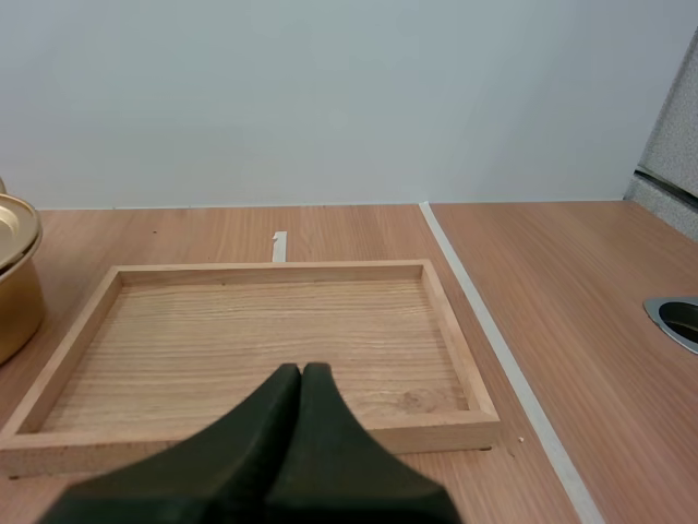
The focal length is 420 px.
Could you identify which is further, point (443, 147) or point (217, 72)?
point (443, 147)

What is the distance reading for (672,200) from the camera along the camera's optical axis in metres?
0.462

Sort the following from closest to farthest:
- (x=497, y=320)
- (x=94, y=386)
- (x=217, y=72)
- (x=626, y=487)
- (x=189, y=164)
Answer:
(x=626, y=487), (x=94, y=386), (x=497, y=320), (x=217, y=72), (x=189, y=164)

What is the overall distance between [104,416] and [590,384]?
30.4cm

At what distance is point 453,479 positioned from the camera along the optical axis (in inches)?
8.81

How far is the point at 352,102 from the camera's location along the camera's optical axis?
0.424m

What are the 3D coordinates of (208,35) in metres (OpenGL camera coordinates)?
(-0.129, 0.208, -0.377)

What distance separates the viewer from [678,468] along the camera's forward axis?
0.232 meters

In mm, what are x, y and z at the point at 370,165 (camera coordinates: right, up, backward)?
(20, 111, -463)

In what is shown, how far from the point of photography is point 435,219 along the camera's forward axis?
46.3cm

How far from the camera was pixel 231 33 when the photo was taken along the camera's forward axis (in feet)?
1.240

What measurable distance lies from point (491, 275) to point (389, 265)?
0.100 m

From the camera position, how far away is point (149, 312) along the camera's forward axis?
31.4cm

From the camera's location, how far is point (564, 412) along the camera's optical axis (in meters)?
0.261

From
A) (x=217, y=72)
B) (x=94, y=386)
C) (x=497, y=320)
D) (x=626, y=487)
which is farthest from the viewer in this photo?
(x=217, y=72)

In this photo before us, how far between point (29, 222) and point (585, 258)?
1.526 ft

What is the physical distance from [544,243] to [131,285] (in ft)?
1.263

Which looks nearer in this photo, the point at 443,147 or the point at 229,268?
the point at 229,268

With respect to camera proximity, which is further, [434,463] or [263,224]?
[263,224]

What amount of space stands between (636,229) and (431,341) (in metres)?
0.316

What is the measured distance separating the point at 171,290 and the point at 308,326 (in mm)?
117

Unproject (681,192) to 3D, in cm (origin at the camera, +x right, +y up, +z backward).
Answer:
(35.8, 8.0, -45.5)

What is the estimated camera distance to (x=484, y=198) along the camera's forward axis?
0.499 meters
